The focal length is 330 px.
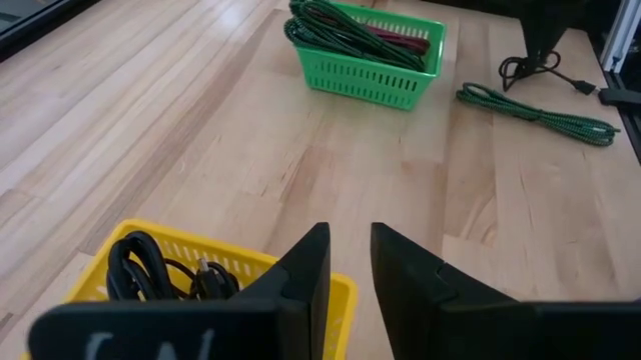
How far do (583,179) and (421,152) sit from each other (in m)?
0.162

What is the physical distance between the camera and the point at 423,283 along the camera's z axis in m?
0.065

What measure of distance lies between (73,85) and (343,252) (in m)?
0.359

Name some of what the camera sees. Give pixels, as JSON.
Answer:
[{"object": "green-and-black braided cable", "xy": [536, 113]}]

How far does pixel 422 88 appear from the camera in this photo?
33.4 cm

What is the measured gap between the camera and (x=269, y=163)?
31.0cm

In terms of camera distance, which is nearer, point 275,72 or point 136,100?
point 136,100

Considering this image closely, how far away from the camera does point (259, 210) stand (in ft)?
0.916

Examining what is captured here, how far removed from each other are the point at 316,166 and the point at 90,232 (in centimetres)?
19.7

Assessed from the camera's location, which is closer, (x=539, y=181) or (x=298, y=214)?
(x=298, y=214)

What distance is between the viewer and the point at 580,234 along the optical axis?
28.1 centimetres

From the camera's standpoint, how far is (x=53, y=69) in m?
0.379

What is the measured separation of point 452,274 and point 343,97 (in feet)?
1.076

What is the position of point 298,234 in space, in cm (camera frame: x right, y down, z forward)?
(-2.0, 4.2, 26.7)

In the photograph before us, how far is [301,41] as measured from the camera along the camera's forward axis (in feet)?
1.072

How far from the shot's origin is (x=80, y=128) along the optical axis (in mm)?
326

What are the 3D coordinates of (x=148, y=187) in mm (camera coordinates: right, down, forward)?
(-156, 4, 288)
